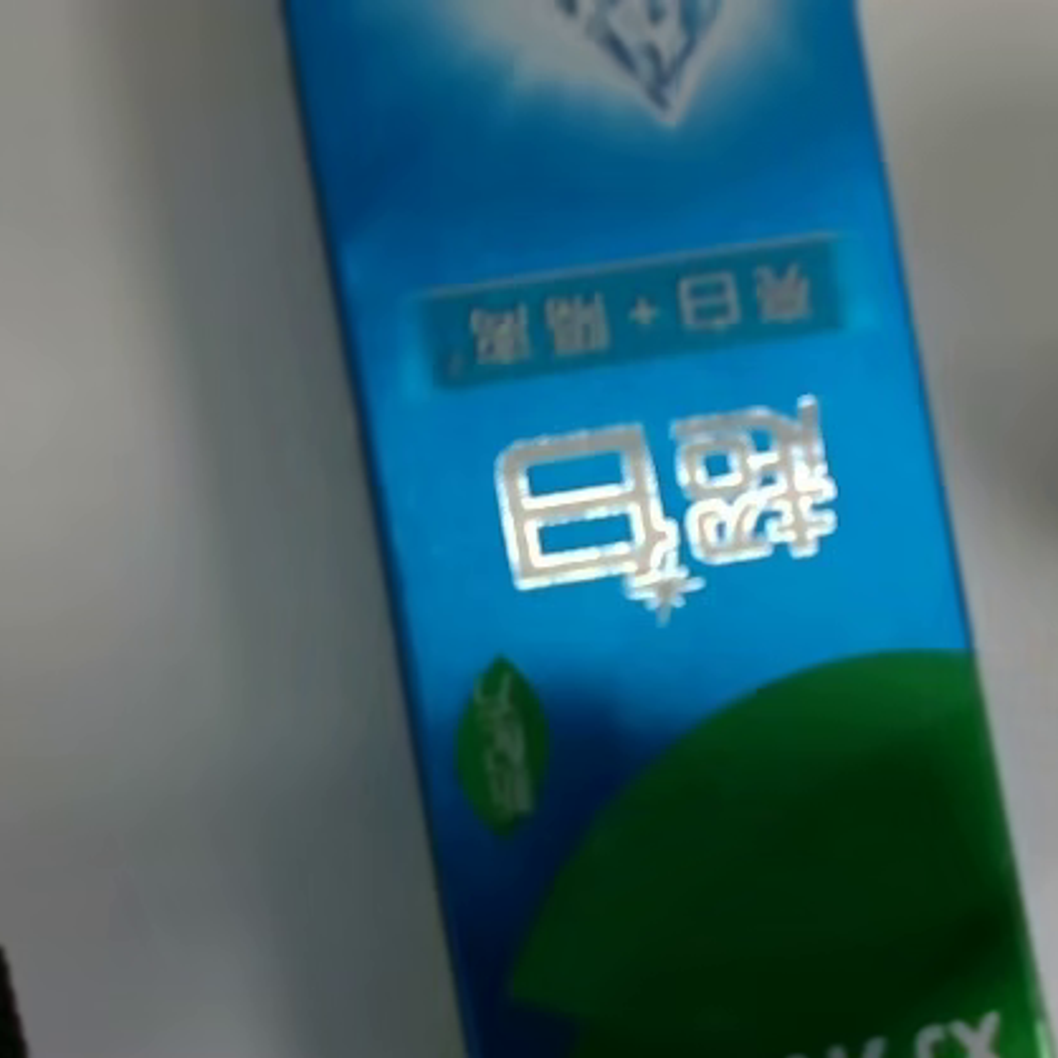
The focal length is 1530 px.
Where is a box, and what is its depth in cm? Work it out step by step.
Pixel: (672, 659)
Opposite edges: (401, 657), (954, 558)
Apparent size = √((954 - 401)² + (657 - 558)²) = 562 px
Physical size ≈ 5.3 cm
Depth = focal length × physical size / apparent size = 1530 × 5.3 / 562 = 14.4 cm
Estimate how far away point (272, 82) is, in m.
0.185
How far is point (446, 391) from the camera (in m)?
0.144
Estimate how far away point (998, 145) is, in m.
0.196
